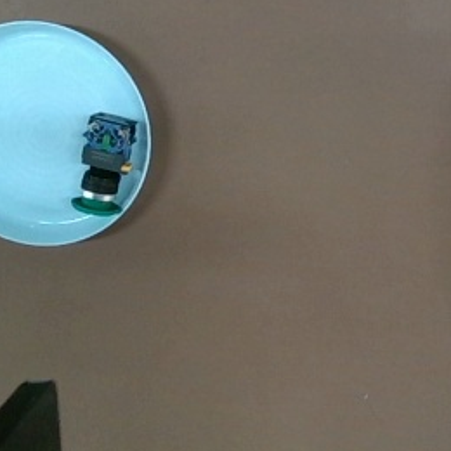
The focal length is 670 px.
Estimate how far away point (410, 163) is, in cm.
55.9
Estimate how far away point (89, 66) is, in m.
0.55
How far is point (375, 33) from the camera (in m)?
0.54
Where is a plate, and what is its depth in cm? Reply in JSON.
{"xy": [14, 92], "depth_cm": 55.6}
